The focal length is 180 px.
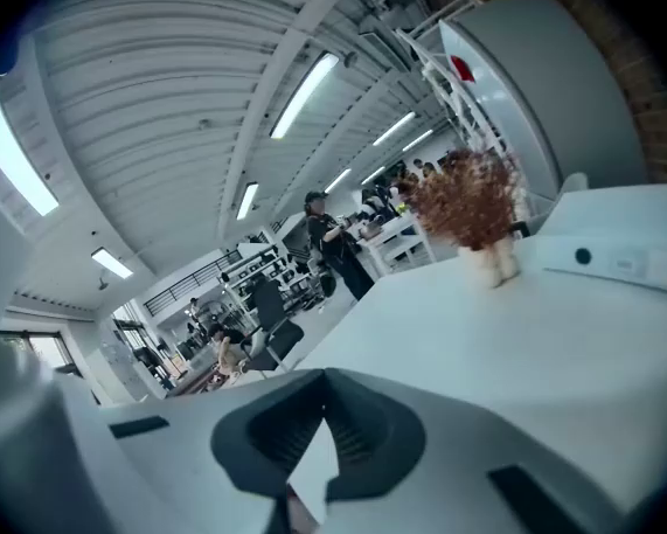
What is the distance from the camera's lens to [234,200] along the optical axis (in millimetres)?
3449

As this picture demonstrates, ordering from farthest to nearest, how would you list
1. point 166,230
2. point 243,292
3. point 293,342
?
1. point 243,292
2. point 166,230
3. point 293,342

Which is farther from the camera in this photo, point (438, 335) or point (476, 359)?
point (438, 335)

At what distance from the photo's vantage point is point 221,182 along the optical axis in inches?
105.89

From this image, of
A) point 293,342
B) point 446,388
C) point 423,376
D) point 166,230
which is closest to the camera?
point 446,388

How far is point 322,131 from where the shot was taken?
317.9 cm

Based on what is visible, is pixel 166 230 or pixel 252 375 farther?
pixel 166 230

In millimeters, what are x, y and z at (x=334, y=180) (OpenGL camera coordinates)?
(48, 2660, -5210)

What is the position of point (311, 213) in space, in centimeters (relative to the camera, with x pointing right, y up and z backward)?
(-26.5, 65.3, -210.4)

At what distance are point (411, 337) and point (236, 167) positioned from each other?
127.24 inches

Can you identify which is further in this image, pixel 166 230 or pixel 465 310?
pixel 166 230

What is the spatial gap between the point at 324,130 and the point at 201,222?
3.204 m

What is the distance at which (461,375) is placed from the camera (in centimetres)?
17.2

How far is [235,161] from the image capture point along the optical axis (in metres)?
2.342

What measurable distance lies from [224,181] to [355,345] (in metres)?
3.535

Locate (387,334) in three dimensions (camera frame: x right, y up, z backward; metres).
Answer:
(0.114, -0.141, -0.347)

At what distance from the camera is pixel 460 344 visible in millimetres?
217

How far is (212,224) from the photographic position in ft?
11.973

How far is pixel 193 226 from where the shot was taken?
3.130 metres

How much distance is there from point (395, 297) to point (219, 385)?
138.14 inches

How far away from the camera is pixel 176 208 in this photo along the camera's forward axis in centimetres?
234.8

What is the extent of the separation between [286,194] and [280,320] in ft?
14.155

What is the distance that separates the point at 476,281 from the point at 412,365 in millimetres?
235
